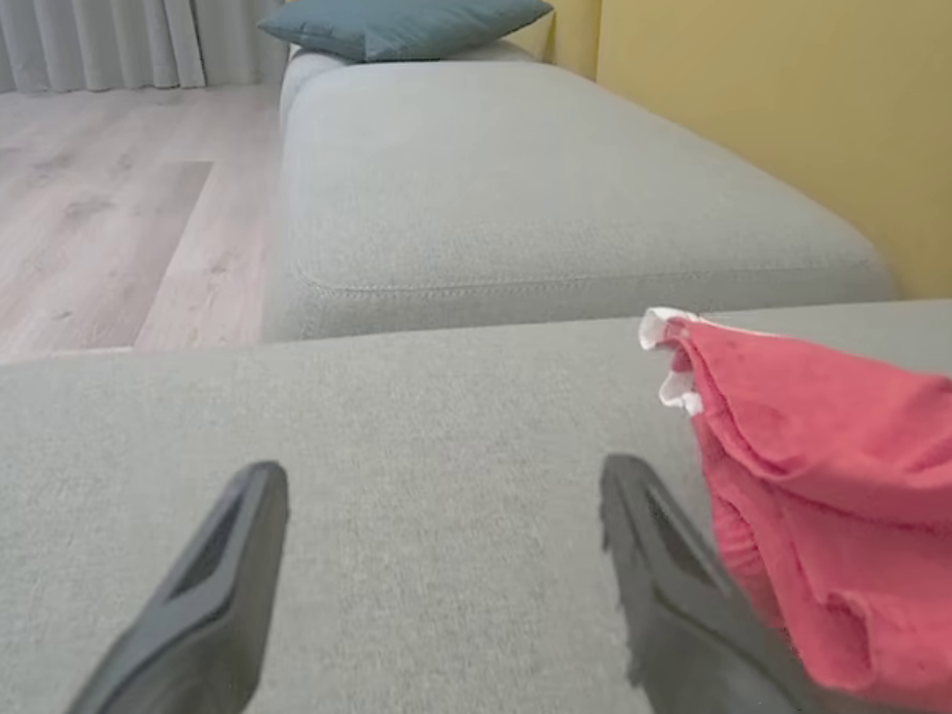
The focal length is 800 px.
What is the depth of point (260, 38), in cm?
340.5
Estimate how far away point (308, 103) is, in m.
1.287
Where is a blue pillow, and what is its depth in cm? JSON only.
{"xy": [413, 15], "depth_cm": 159.8}
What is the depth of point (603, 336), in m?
0.465
